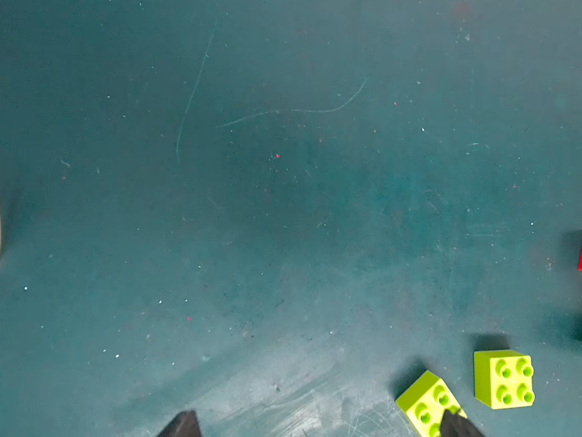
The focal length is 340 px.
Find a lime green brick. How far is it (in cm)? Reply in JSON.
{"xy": [428, 399], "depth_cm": 22.4}
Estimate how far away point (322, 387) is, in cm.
22.6
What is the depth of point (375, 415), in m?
0.230
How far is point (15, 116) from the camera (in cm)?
20.4
